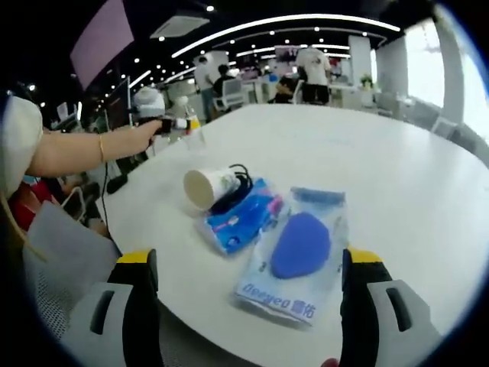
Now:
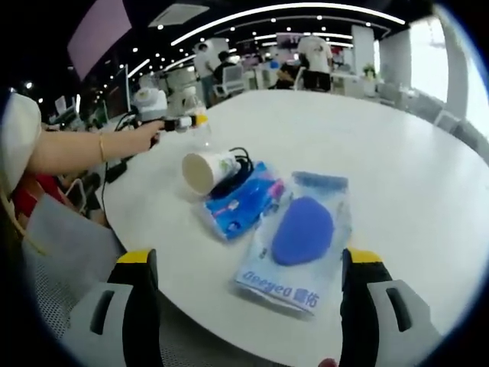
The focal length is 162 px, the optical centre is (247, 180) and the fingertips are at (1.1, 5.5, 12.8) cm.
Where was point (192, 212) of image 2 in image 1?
[194, 227]
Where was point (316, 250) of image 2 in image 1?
[314, 263]
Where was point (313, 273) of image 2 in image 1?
[311, 286]
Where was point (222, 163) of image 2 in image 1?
[222, 179]
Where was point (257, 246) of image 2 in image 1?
[257, 260]
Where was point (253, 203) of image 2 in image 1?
[252, 219]
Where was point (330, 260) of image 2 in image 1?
[327, 273]
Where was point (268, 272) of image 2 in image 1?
[267, 285]
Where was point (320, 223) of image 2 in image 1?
[318, 238]
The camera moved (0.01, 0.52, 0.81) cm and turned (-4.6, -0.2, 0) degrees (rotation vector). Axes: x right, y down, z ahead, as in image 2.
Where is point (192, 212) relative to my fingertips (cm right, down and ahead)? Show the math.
Same point in image 1: (194, 227)
Lens distortion: small
Corrected for the turn = (194, 227) rotated by (4.6, 0.2, 0) degrees = (196, 213)
Parallax in x = 196 - 192 = 4 px, too small to triangulate
Estimated depth ≈ 26.7 cm
Right of the camera ≈ -9.5 cm
Down from the camera ≈ 5.6 cm
From the fingertips = (right, down, depth) - fingertips = (-9.5, 5.6, 26.7) - (1.1, 5.5, 12.8) = (-10.6, 0.1, 13.9) cm
Would closing now pinch that exact spot? no
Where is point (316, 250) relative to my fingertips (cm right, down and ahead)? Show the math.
Same point in image 1: (314, 263)
Lens distortion: too large to triangulate
Estimated depth ≈ 17.4 cm
Right of the camera ≈ 8.5 cm
Down from the camera ≈ 8.6 cm
From the fingertips = (right, down, depth) - fingertips = (8.5, 8.6, 17.4) - (1.1, 5.5, 12.8) = (7.4, 3.1, 4.6) cm
Would closing now pinch that exact spot? no
